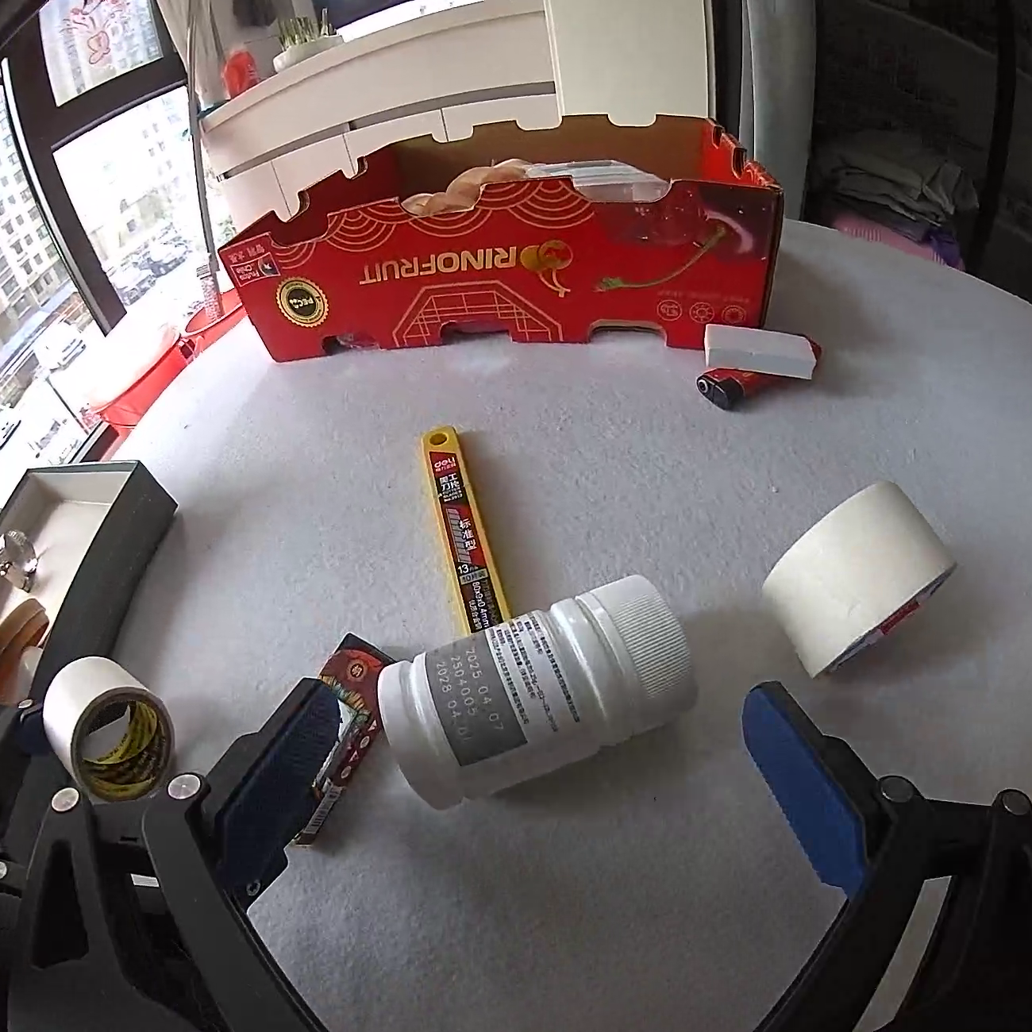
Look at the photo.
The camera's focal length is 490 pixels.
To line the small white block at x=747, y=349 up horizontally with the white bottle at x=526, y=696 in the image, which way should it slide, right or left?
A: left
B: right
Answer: A
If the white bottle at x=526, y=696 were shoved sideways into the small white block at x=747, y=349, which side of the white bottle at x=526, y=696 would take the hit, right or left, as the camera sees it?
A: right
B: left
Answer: A
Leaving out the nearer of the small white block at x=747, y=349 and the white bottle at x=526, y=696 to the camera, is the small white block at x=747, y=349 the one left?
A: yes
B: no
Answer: A
